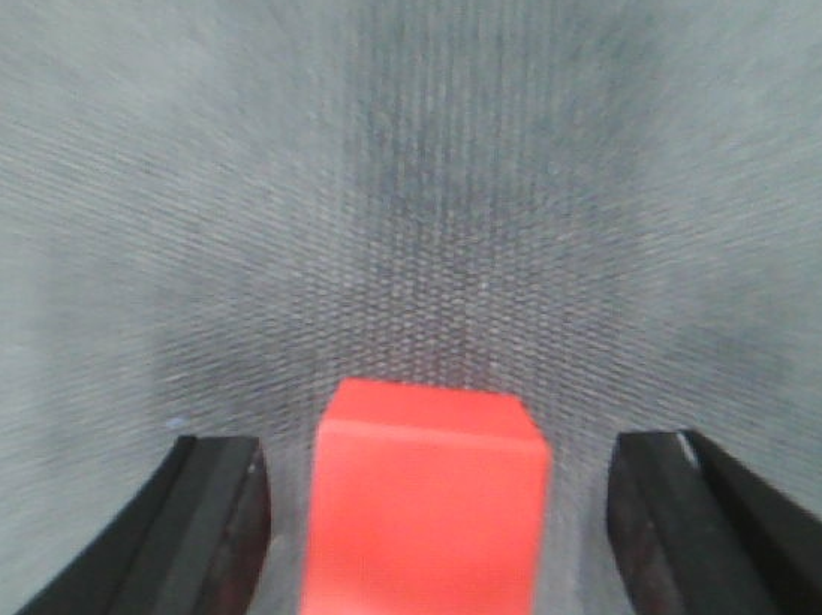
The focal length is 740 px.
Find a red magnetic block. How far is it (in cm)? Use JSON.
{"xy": [427, 493], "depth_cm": 10.3}
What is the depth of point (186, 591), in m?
0.078
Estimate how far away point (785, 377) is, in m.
0.139
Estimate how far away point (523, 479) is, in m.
0.103
